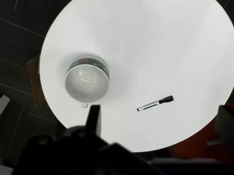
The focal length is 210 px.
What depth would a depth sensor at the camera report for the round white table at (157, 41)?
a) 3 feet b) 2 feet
b
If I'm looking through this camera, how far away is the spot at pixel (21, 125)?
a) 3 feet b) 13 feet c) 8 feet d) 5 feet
d
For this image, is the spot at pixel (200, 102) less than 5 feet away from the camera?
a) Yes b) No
a
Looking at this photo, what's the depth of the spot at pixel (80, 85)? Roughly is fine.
2 feet.
